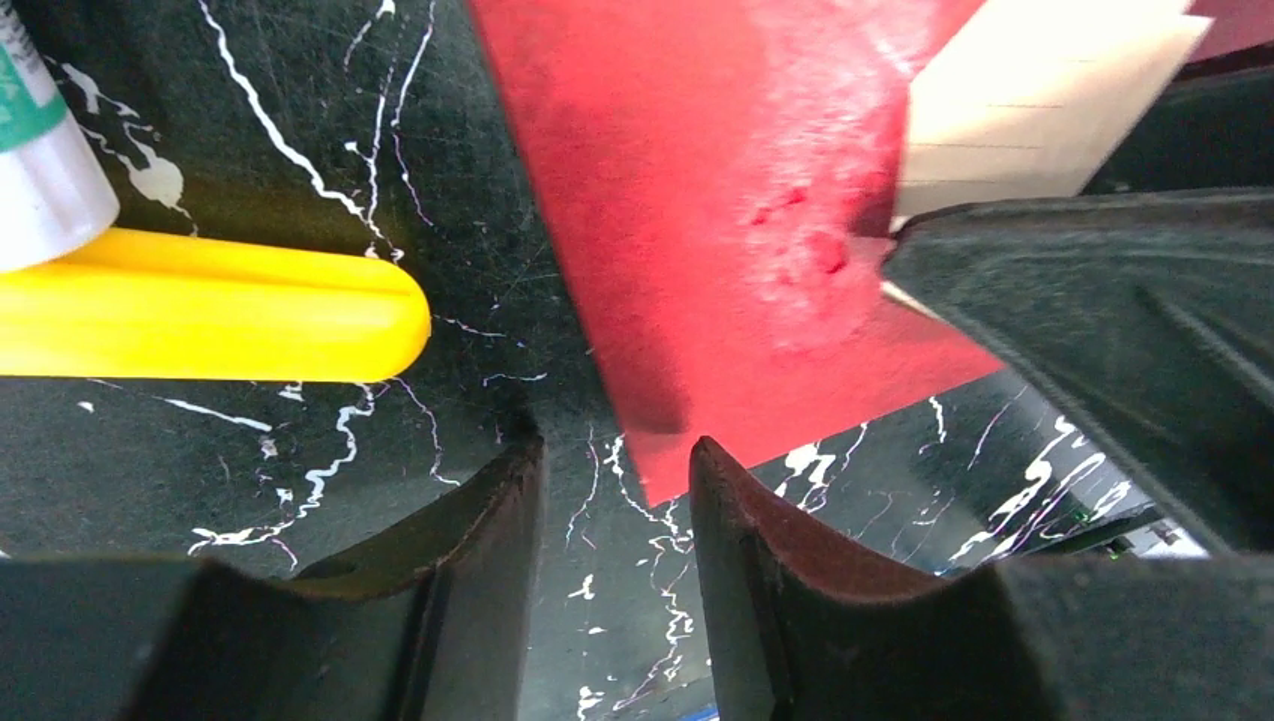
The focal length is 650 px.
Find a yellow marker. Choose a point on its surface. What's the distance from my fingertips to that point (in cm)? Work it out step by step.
Where the fingertips would meet: at (614, 444), depth ≈ 14.9 cm
Yellow marker: at (156, 307), depth ≈ 8.0 cm
Forward = object depth - fingertip depth = 8.0 - 14.9 = -6.9 cm
Right of the fingertips ≈ -5.6 cm
Down from the fingertips ≈ -2.5 cm
Straight-line distance = √(forward² + right² + down²) = √((-6.9)² + (-5.6)² + (-2.5)²) = 9.2 cm
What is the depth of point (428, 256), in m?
0.107
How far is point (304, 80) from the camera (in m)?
0.083
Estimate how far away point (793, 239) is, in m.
0.131
